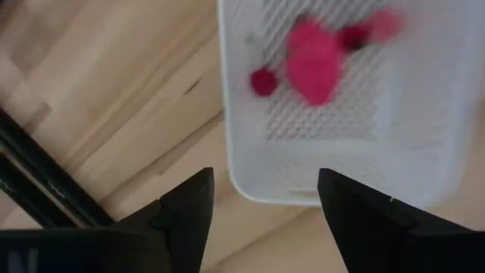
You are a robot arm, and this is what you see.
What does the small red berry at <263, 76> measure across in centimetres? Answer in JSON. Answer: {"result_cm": 2.3}
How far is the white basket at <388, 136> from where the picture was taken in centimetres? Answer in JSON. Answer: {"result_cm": 23.9}
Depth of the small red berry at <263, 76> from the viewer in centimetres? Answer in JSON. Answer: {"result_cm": 22.7}
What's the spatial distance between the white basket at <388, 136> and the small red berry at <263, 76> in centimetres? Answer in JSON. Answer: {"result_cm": 13.6}
